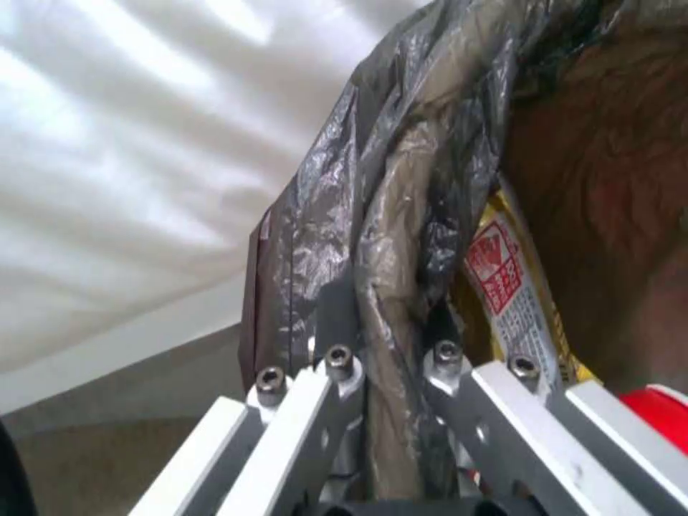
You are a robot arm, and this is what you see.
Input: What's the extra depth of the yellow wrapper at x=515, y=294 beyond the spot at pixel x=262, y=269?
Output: ~2.9 cm
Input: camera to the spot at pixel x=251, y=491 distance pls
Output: ~6.6 cm
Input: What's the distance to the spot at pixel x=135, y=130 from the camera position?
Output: ~18.1 cm
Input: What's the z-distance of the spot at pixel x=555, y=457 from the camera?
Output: ~6.5 cm
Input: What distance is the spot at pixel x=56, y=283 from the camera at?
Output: ~22.1 cm
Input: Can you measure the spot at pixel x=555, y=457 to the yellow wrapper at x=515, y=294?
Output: ~12.9 cm
